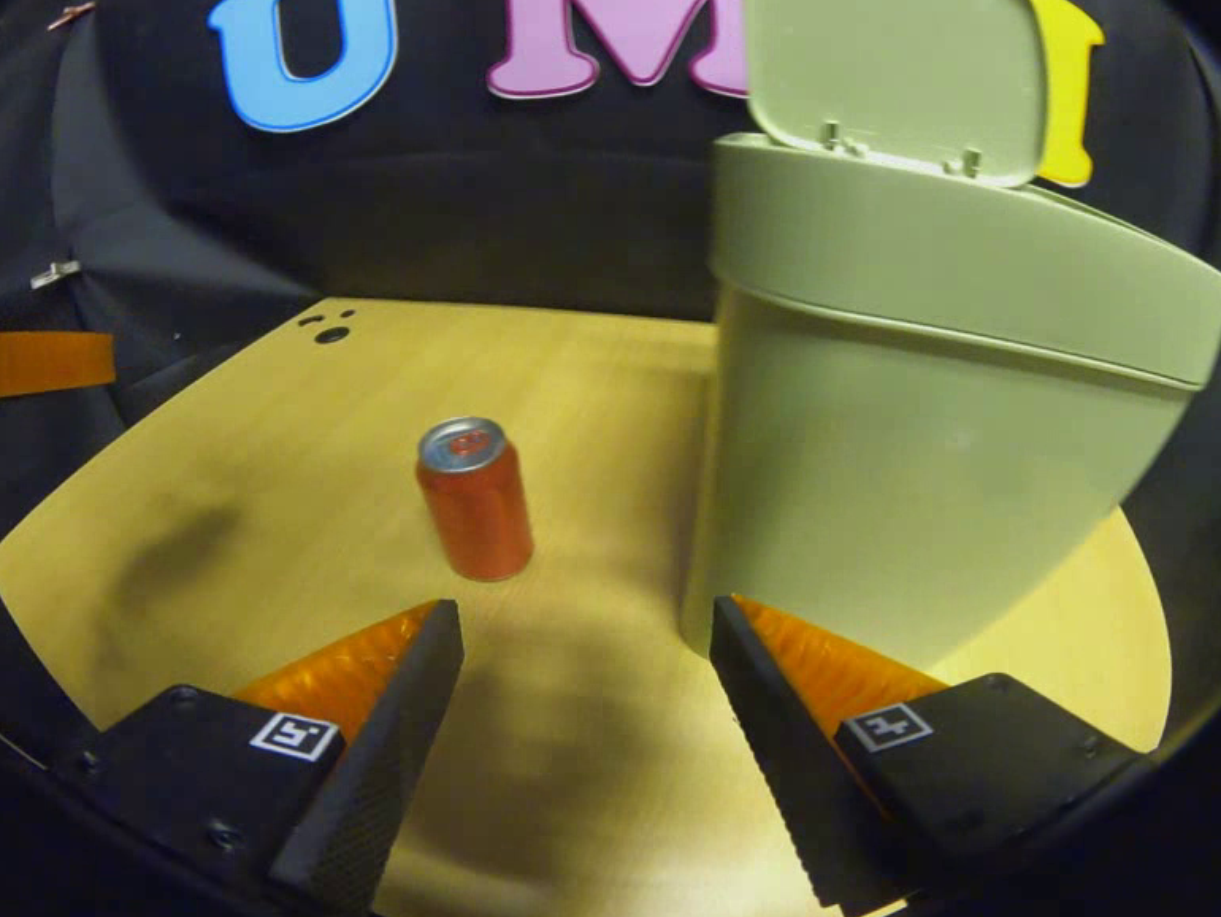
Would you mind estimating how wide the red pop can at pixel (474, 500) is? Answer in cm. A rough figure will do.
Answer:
roughly 6 cm
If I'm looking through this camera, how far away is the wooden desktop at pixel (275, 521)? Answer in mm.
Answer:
378 mm or so.
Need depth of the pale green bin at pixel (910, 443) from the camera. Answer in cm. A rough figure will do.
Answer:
13 cm, roughly.
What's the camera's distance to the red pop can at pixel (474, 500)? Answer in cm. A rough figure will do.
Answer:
The camera is 29 cm from the red pop can at pixel (474, 500).
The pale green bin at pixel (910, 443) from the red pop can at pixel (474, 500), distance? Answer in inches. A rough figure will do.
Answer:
Estimated: 9 in.
